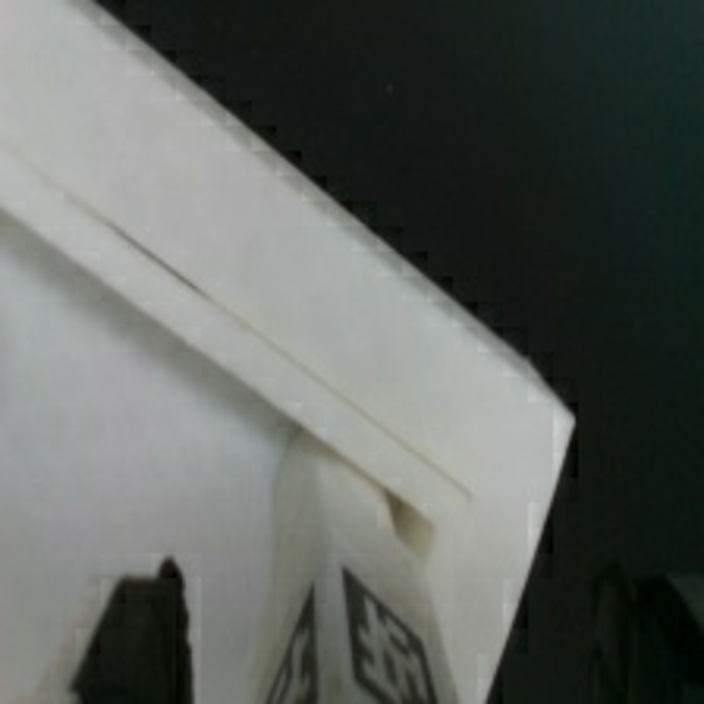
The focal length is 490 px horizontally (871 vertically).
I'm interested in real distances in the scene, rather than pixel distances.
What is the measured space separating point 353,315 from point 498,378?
3.7 cm

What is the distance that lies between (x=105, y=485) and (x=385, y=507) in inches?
3.09

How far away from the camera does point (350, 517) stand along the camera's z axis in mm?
111

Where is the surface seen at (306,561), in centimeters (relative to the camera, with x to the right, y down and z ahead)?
(-0.9, 2.2, 9.1)

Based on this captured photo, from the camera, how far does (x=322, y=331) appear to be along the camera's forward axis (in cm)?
11.3

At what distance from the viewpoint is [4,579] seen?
14.0 centimetres

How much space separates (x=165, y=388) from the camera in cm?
13.7

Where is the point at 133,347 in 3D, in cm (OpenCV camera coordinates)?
(-6.0, 0.0, 13.4)

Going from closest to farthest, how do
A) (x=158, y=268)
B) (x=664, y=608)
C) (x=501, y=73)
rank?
(x=664, y=608)
(x=158, y=268)
(x=501, y=73)

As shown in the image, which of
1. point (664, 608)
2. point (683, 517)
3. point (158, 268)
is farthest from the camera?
point (683, 517)

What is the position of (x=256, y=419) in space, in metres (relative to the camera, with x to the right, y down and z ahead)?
(-0.029, 0.012, 0.141)

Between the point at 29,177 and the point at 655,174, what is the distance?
6.34 inches

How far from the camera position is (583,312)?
151 mm

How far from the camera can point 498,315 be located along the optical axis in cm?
14.8

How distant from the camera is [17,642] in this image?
0.144m

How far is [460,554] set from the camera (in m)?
0.126

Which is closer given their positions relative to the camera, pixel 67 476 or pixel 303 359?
pixel 303 359

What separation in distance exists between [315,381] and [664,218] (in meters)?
0.110

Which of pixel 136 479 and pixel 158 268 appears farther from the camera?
pixel 136 479

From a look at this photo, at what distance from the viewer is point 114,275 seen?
0.346 ft

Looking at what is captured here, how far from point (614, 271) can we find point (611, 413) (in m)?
0.026

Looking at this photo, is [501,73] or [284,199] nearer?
[284,199]

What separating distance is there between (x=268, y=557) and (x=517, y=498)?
0.072 meters
